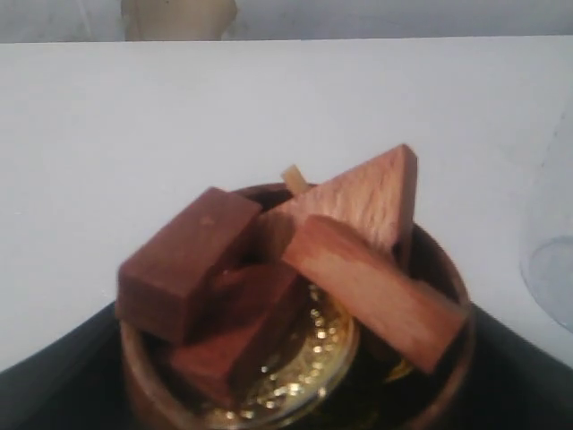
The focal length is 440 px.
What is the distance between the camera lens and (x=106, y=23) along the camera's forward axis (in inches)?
17.70

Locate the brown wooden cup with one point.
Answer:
(446, 273)

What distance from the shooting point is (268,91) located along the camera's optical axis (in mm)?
341

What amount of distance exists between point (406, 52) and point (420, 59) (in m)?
0.02

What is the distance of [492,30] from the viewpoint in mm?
506

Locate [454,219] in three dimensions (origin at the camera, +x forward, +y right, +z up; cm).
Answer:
(21.9, 8.3, -1.2)

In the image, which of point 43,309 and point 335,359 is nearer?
point 335,359

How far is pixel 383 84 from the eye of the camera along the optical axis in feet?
1.17

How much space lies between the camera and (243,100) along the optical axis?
0.33 metres

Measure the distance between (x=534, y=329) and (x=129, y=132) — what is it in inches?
9.48

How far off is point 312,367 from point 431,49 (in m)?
0.42

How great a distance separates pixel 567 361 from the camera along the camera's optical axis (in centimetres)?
15.6

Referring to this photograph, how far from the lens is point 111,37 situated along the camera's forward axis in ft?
1.51

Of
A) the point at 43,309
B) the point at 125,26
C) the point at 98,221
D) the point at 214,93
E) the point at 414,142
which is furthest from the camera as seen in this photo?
the point at 125,26

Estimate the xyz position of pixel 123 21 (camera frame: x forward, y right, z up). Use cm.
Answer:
(45.0, -16.4, 17.6)

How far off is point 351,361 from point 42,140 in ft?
0.85

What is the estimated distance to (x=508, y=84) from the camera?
367 millimetres

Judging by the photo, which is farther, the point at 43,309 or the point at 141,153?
the point at 141,153
